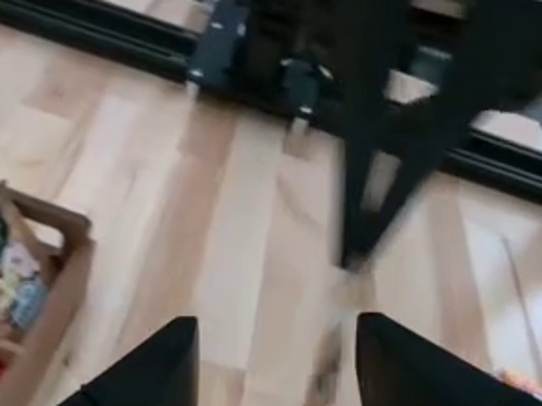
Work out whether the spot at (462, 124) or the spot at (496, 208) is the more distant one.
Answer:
spot at (496, 208)
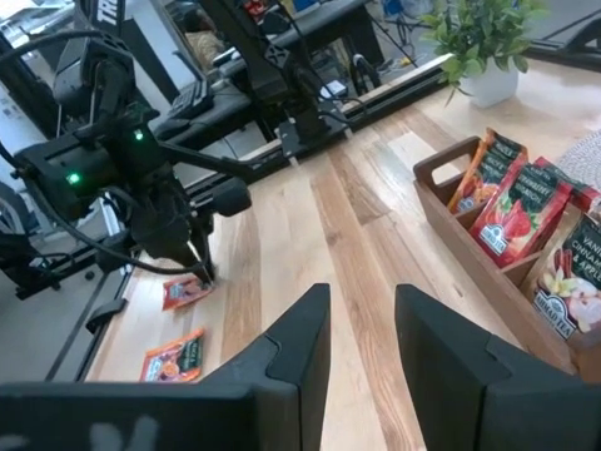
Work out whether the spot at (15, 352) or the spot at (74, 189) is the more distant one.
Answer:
spot at (15, 352)
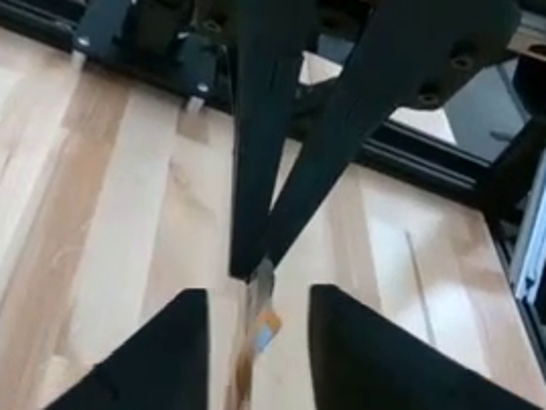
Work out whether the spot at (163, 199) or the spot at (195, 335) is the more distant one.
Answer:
spot at (163, 199)
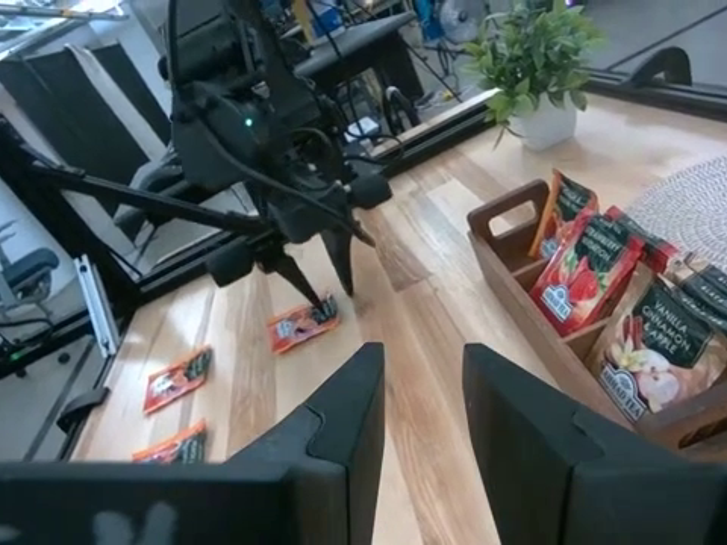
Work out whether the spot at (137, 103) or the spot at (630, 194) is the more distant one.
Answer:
spot at (137, 103)
